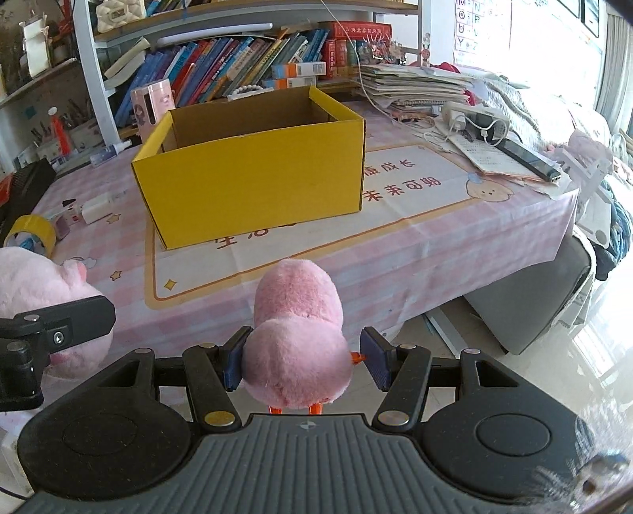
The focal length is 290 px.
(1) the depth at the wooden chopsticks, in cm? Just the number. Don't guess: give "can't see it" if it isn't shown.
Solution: can't see it
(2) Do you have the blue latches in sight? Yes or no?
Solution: no
